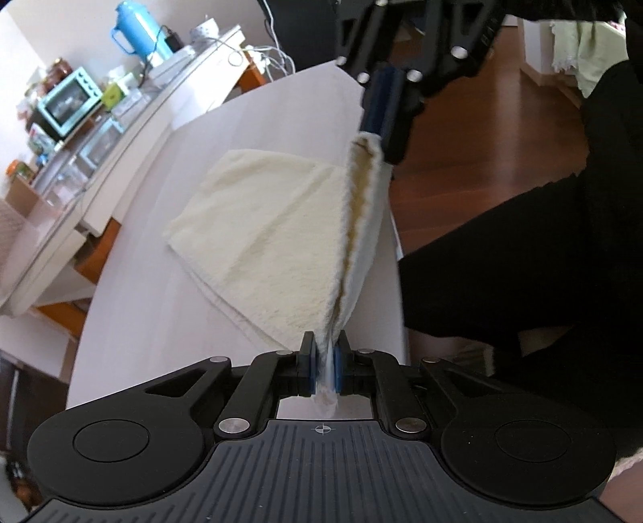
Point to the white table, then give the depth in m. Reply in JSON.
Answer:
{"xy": [152, 305], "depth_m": 0.260}

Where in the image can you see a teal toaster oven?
[66,100]

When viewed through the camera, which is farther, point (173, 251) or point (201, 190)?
point (201, 190)

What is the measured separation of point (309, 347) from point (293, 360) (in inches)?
0.44

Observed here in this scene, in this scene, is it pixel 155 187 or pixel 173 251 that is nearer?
pixel 173 251

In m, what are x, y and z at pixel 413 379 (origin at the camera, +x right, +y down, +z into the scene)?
(0.031, 0.038, 0.092)

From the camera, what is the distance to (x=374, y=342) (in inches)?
6.60

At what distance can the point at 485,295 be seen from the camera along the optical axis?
0.33 m

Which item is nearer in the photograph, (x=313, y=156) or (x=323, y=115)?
(x=313, y=156)

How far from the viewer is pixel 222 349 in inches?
8.01

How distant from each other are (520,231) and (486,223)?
0.163 ft

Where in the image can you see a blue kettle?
(138, 29)

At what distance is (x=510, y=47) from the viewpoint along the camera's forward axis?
1.52 meters

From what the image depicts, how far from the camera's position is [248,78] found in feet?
3.12

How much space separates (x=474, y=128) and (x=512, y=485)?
1482 millimetres

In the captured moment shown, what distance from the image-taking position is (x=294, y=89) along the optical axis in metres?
0.40

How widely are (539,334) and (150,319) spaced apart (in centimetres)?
46.0

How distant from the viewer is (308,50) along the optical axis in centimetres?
98.0

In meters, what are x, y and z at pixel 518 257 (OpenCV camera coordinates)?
(0.234, -0.009, 0.304)

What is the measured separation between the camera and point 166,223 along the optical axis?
0.33 meters
